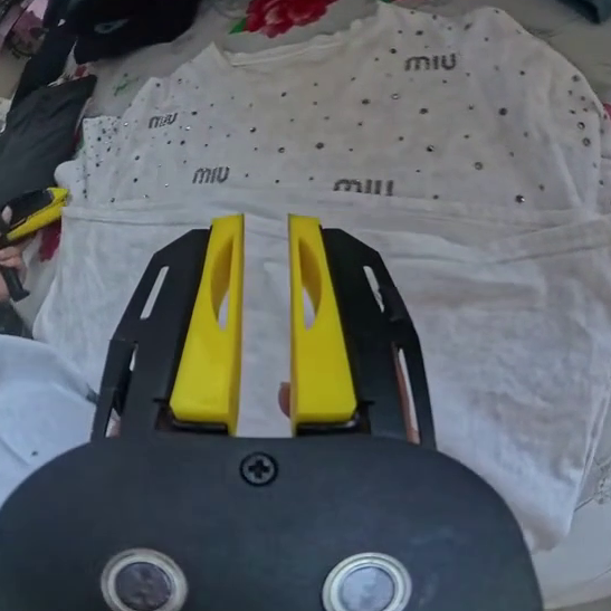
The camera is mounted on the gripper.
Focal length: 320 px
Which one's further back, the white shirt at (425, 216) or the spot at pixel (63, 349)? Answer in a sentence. Seen from the camera, of the white shirt at (425, 216) and the spot at pixel (63, 349) the further one is the spot at pixel (63, 349).
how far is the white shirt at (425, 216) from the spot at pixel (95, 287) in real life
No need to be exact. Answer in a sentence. The segment joining the spot at pixel (95, 287) and the white shirt at (425, 216) has a length of 15 in.
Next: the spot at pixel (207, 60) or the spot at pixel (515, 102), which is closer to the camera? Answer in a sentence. When the spot at pixel (207, 60) and the spot at pixel (515, 102) are compared by distance to the camera, the closer is the spot at pixel (515, 102).
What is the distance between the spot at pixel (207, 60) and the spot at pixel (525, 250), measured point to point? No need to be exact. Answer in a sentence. The distance from the spot at pixel (207, 60) to the spot at pixel (525, 250) is 17 in.
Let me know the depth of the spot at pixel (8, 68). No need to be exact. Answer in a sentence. The spot at pixel (8, 68) lies at roughly 24 in from the camera.
